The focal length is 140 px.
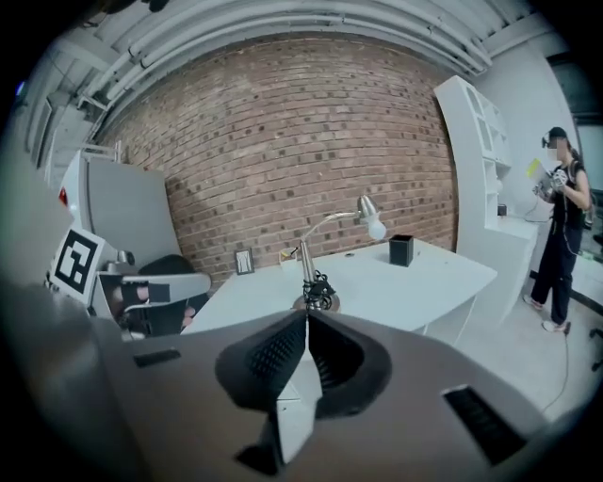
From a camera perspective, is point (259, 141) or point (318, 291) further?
point (259, 141)

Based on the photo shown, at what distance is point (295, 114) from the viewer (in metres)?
0.669

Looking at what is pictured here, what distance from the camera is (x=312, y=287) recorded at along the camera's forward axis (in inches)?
14.74

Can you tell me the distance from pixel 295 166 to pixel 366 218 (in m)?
0.570

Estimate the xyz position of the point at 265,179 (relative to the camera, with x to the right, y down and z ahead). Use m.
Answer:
(-0.227, -0.341, 0.748)

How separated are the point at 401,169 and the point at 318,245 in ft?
2.457

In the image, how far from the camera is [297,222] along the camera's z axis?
81.7 centimetres

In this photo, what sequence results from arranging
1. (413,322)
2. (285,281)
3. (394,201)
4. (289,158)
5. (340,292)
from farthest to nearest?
(394,201) > (289,158) > (285,281) > (340,292) > (413,322)

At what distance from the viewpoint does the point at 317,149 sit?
0.729m

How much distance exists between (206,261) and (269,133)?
35.08 inches

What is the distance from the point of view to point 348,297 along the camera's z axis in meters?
0.457

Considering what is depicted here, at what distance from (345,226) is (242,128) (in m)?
0.853

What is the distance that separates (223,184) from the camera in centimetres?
73.4

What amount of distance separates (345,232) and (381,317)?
0.574 meters

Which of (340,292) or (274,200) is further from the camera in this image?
(274,200)

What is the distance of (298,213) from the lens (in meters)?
0.805

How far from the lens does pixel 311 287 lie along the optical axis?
376 mm

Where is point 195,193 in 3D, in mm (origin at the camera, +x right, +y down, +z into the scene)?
(-682, -288, 730)

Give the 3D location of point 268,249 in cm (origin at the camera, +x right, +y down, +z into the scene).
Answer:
(-22.1, 6.1, 84.3)

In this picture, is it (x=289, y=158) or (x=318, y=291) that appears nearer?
(x=318, y=291)

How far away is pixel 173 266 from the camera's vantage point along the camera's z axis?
0.595 metres

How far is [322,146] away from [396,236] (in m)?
0.626

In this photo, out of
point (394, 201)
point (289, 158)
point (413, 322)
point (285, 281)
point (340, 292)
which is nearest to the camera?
point (413, 322)
